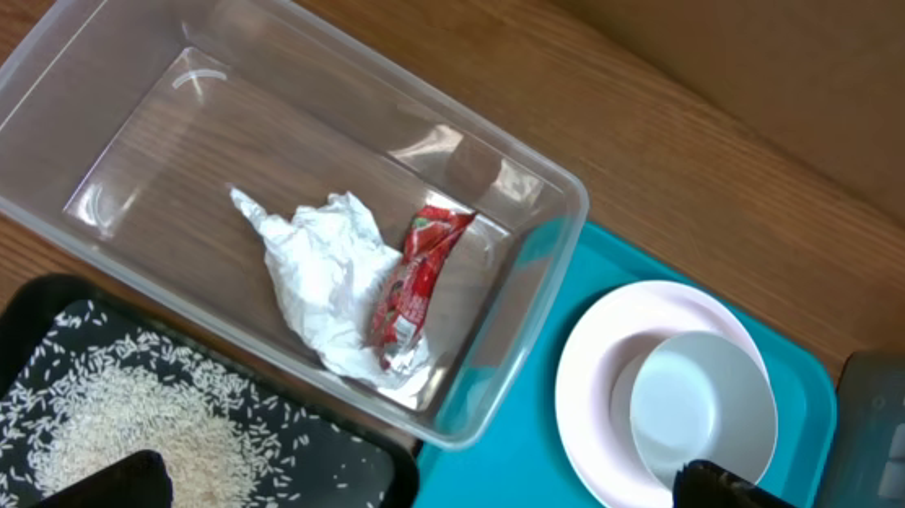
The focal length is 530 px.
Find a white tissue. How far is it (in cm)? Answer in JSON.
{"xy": [331, 261], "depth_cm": 34.6}
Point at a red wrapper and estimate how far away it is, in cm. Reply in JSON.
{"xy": [440, 225], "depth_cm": 39.2}
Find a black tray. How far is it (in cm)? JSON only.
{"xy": [352, 455], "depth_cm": 36.8}
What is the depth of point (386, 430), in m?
0.377
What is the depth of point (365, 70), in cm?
32.3
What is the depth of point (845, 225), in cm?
49.6
